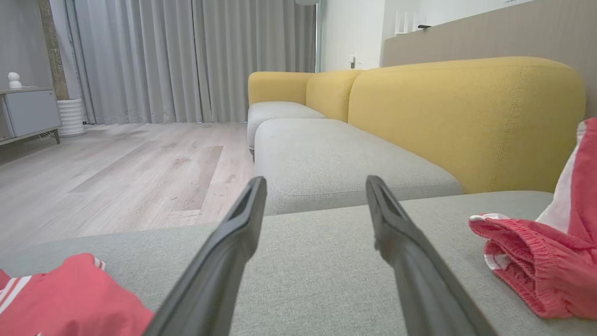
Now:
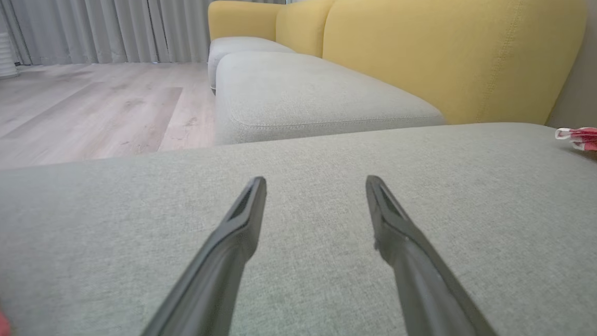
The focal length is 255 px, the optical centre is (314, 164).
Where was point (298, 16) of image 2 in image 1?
[326, 85]
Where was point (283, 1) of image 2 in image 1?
[312, 68]
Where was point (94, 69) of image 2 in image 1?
[148, 128]
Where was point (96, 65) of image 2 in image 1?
[149, 125]
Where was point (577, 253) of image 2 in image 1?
[539, 318]
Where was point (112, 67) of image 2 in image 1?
[163, 127]
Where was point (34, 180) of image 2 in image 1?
[146, 246]
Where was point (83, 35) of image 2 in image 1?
[141, 100]
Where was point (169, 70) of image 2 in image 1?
[212, 129]
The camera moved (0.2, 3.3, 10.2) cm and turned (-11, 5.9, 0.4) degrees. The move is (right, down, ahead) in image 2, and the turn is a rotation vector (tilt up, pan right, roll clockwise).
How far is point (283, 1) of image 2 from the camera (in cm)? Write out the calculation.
Match in image 1: (312, 68)
Lens distortion: small
With the camera's turn undone = (312, 68) rotated by (11, -5.9, -0.4) degrees = (283, 6)
Shift in y = 6 − 1 = 5 px, too small to triangulate
Estimated depth ≈ 314.0 cm
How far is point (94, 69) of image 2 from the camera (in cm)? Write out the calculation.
Match in image 1: (148, 128)
Lens distortion: too large to triangulate
Estimated depth ≈ 246.3 cm
